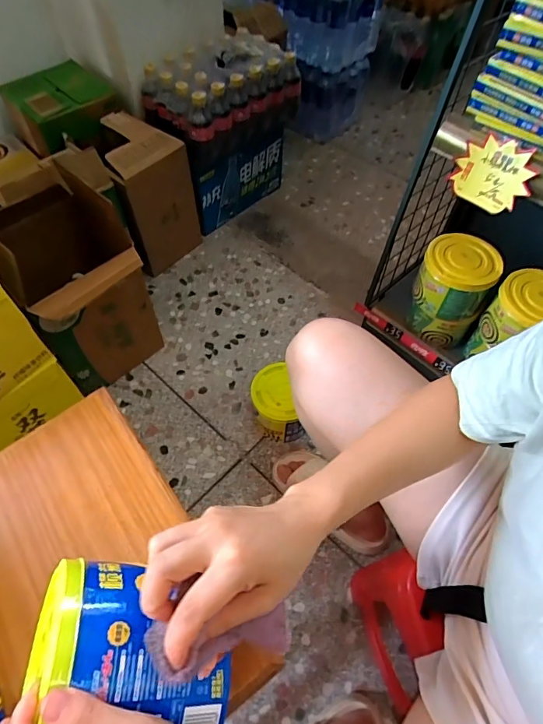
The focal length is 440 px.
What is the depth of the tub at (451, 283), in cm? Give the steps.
Edges: (477, 237), (421, 339)
Actual span ~ 23.3 cm
Span in the image = sqrt((477 - 421)**2 + (339 - 237)**2) = 116 px
Distance from the camera = focal length * actual span / span in the image = 440 * 23.3 / 116 = 88.4 cm
